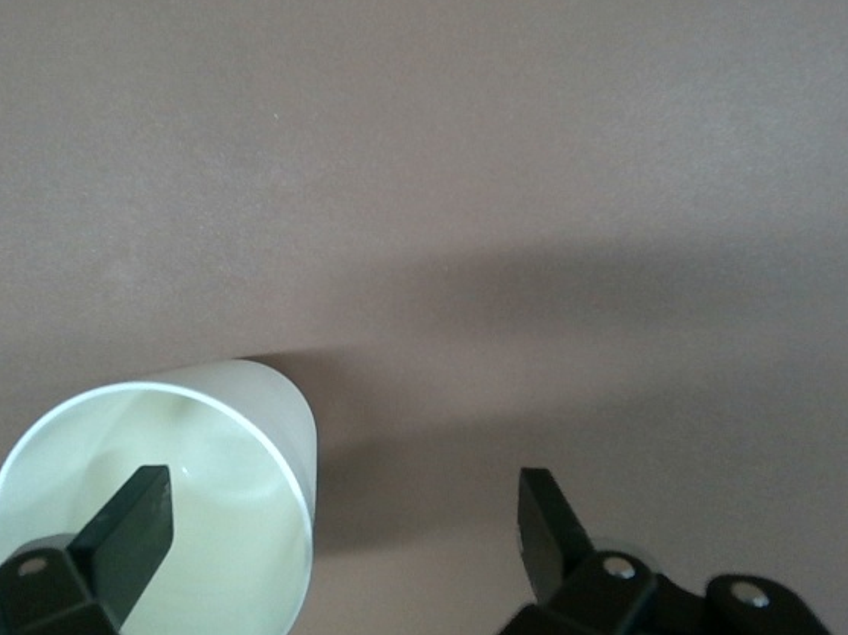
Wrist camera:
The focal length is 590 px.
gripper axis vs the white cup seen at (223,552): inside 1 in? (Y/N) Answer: N
